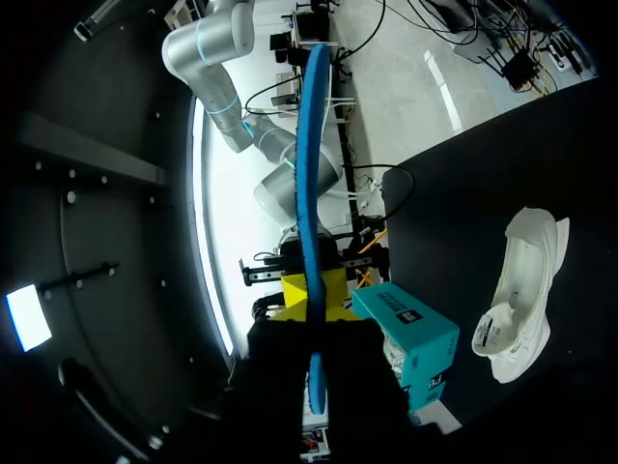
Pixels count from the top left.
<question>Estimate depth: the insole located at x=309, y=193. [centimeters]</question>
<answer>roughly 9 centimeters</answer>
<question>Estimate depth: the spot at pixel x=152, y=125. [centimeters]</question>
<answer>roughly 209 centimeters</answer>
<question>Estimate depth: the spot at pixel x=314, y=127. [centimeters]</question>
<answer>roughly 8 centimeters</answer>
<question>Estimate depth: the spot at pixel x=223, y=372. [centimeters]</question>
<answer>roughly 270 centimeters</answer>
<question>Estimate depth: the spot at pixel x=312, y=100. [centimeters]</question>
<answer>roughly 7 centimeters</answer>
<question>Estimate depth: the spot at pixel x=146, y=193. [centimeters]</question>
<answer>roughly 220 centimeters</answer>
